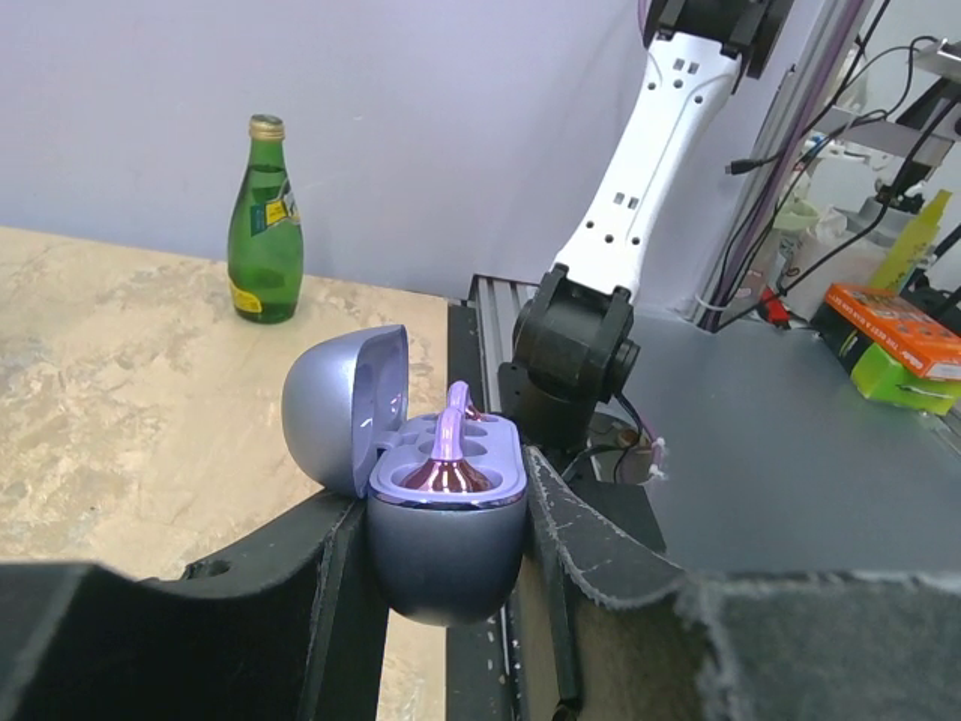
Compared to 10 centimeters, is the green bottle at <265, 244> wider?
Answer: Nope
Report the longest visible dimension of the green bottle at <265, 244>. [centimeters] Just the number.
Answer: 18.6
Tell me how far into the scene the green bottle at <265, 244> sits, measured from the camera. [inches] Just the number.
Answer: 20.5
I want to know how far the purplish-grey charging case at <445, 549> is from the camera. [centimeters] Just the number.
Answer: 9.0
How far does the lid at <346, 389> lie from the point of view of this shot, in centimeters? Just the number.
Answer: 9.5
